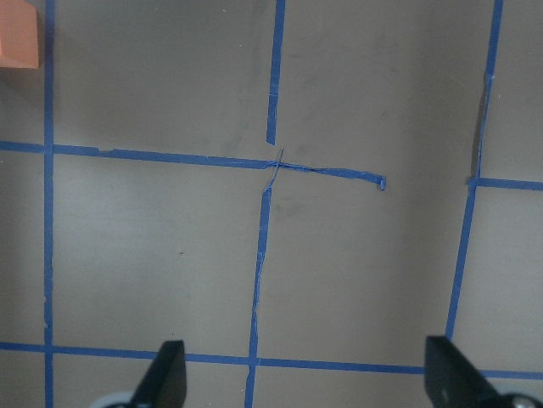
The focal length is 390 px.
To grasp the orange block at [18, 14], the jaws have to slide left.
Along the tool axis, the orange block at [18, 14] sits beyond the tool tip by 9.6 in.
The gripper, to aim squarely at the orange block at [18, 14], must move in the image up.
